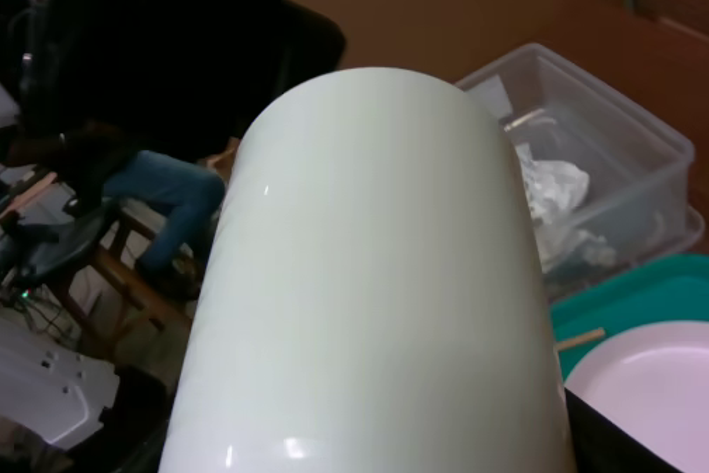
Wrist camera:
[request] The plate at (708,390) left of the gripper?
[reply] no
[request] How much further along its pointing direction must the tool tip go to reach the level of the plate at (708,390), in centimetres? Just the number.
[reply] 17.9
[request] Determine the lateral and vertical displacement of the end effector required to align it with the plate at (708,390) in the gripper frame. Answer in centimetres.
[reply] 24.5 right, then 16.9 down
